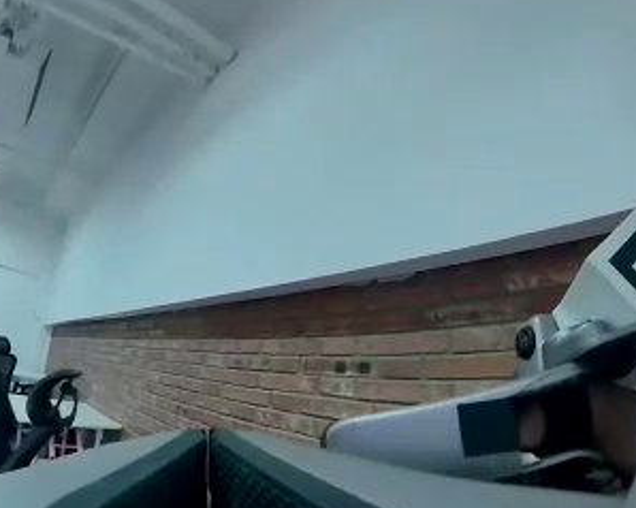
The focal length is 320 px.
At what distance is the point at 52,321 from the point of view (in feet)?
9.680

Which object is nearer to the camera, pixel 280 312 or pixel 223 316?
pixel 280 312

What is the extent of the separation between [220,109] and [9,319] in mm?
4525

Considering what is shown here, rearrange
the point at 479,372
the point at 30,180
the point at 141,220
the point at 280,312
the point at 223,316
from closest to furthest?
the point at 479,372 → the point at 280,312 → the point at 223,316 → the point at 141,220 → the point at 30,180

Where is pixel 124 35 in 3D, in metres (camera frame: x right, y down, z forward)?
(-1.009, -1.315, 1.435)

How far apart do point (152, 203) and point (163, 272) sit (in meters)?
0.606

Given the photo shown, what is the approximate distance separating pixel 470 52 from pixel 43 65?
2570 millimetres

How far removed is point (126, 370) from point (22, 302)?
348.1 cm

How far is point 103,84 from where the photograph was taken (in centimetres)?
214.9

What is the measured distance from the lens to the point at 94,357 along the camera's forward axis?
7.010 ft

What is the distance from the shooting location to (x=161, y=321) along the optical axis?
164.6cm

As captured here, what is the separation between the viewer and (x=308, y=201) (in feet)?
3.465

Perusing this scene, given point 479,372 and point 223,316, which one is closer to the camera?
point 479,372

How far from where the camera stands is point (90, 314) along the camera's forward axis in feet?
6.756

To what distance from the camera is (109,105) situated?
2.347 meters

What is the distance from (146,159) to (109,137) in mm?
997

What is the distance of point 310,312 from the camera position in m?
1.095

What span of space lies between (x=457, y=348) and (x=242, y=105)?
138.9 cm

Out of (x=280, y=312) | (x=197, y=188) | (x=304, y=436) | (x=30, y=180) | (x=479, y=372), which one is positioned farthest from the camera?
(x=30, y=180)

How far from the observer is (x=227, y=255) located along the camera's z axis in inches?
48.01

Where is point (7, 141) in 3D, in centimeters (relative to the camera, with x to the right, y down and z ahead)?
(-298.1, -123.9, 214.3)

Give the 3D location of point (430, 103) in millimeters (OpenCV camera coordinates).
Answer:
(328, -414, 897)

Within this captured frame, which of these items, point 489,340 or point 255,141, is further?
point 255,141
